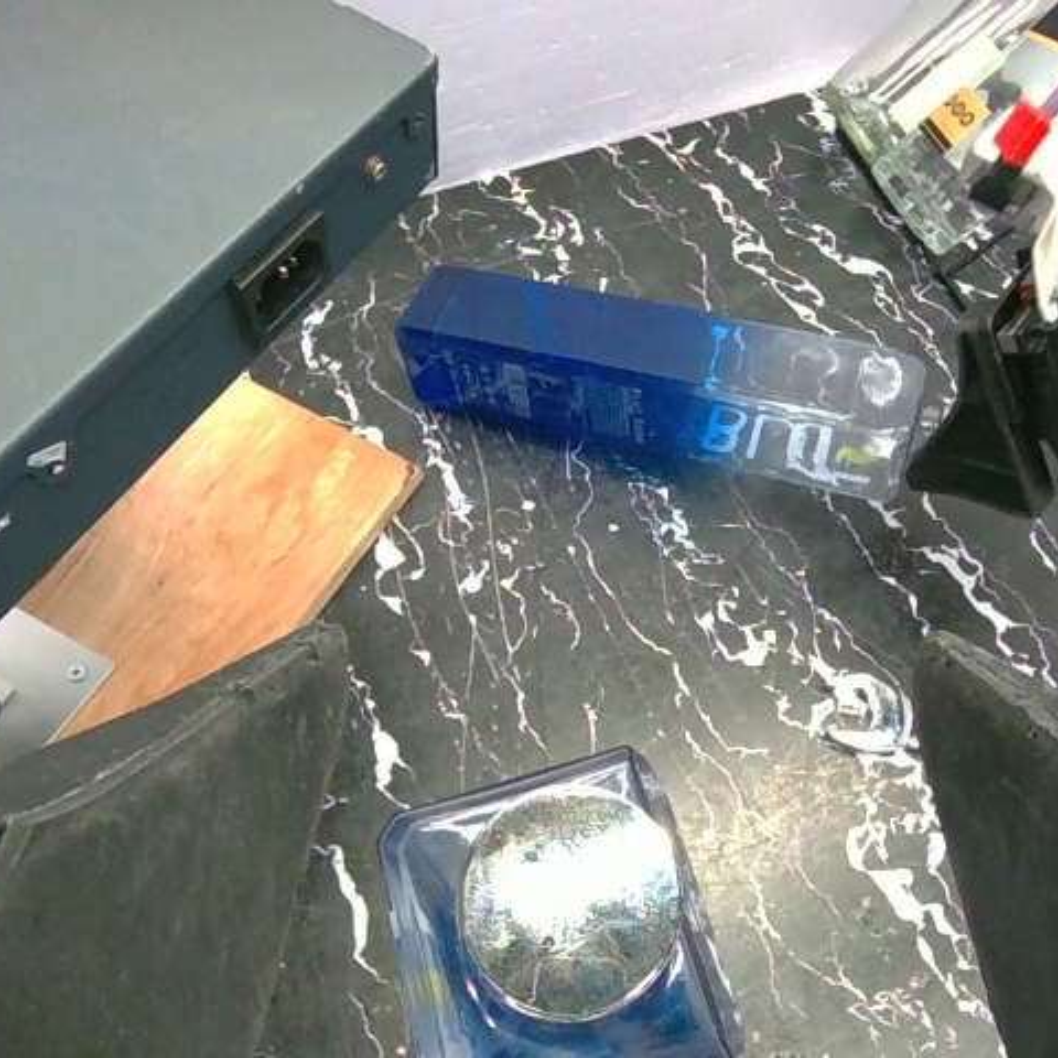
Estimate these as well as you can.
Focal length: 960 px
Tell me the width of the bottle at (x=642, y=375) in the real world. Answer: 8.2 cm
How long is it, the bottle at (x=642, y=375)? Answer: 27.9 cm
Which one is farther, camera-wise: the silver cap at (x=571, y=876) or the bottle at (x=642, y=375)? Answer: the bottle
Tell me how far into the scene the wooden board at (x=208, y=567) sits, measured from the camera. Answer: 48.4 cm
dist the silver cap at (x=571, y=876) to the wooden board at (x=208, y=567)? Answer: 40.4 cm
